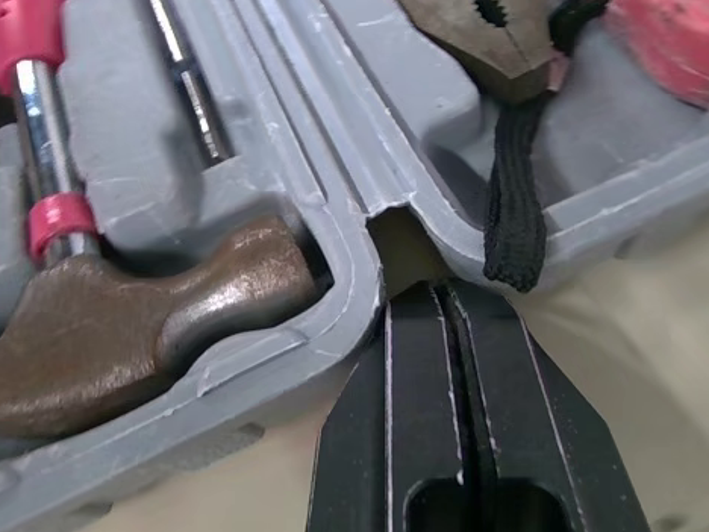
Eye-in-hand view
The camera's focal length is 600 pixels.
<question>Say which is more distant from the camera: the spot at (199, 93) or the spot at (484, 426).</question>
<answer>the spot at (199, 93)</answer>
<question>Between the spot at (553, 406) and the spot at (153, 338), which is nearer the lens?</question>
<answer>the spot at (553, 406)</answer>
<question>Distance from camera to the spot at (76, 75): does it exceed 250 mm?</question>
<answer>no</answer>
